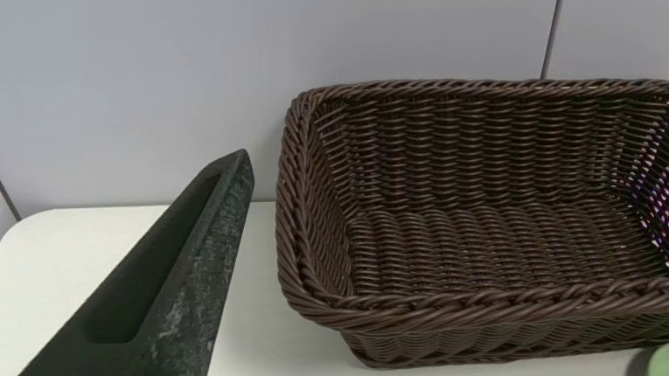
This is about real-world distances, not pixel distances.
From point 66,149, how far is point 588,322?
0.385m

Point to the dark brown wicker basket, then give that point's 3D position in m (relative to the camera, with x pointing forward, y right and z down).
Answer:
(505,239), at (0.410, 0.128, 0.038)

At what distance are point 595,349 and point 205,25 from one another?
32.7 centimetres

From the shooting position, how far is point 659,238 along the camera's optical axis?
393mm

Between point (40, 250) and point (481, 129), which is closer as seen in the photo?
point (481, 129)

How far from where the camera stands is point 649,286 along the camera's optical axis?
264 mm

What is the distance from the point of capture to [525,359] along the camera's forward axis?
0.342 m

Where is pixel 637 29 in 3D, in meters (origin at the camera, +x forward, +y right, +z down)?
(0.373, 0.215, -0.113)

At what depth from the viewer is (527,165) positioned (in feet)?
1.391

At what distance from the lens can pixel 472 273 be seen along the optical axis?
38.7cm

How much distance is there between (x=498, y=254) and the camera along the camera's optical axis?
398mm

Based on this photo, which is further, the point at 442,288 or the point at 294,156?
the point at 442,288

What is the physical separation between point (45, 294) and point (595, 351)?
37.1 centimetres

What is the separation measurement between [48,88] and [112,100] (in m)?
0.041

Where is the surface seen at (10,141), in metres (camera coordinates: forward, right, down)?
(0.445, -0.234, -0.034)

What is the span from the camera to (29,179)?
1.535ft

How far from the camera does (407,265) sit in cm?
39.7
